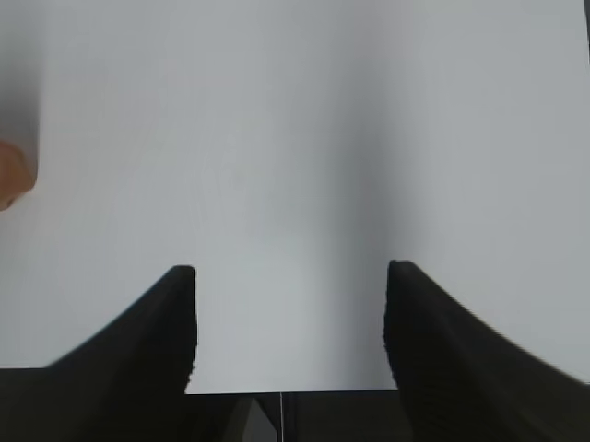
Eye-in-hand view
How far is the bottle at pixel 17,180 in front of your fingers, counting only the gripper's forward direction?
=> 10.1 in
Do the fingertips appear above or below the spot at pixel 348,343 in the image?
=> above
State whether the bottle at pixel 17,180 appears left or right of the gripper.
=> left
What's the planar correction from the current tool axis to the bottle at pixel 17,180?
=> left by 8.8 in, then down by 2.5 in
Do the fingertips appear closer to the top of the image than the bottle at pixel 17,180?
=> no
